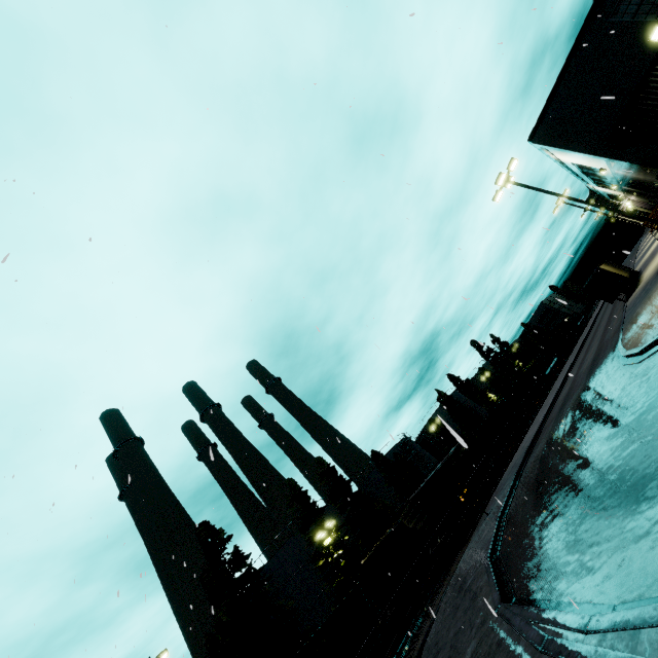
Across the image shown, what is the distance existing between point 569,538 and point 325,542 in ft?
91.8

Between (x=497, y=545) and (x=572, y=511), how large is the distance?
8.01 m

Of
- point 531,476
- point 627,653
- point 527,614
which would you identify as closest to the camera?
point 627,653

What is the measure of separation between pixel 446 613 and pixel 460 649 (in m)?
6.42

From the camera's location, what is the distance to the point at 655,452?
7.73 metres

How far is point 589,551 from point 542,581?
217 centimetres

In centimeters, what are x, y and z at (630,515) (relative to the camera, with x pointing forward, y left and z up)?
(695, -637, -394)

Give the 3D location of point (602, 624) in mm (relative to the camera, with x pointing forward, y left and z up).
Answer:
(4992, -4158, -4485)

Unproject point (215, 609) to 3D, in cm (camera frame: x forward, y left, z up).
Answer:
(3145, 1086, -2678)

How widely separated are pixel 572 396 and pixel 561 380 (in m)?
17.8

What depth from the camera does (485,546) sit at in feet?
57.6

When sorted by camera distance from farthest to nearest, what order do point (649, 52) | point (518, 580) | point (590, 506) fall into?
point (649, 52), point (518, 580), point (590, 506)

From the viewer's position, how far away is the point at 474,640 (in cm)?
981

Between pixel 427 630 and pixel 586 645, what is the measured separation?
18650 millimetres

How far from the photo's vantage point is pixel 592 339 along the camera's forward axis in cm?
4241

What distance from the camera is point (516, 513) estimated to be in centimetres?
1742

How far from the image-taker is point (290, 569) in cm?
3562

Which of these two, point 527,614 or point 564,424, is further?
point 564,424

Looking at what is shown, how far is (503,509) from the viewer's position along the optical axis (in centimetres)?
2041

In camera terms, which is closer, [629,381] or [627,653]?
[627,653]

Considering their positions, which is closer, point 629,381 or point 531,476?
point 629,381

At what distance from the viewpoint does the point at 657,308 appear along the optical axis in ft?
54.1

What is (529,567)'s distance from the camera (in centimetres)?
1047
